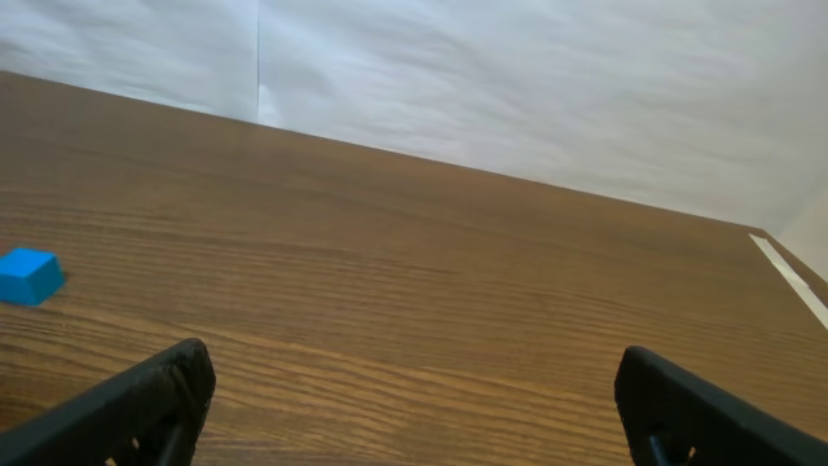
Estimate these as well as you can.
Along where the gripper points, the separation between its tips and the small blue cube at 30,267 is 161 mm.
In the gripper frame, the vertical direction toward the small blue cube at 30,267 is down.
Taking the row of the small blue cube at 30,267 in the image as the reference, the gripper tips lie below it.
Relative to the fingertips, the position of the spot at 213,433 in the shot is lower.
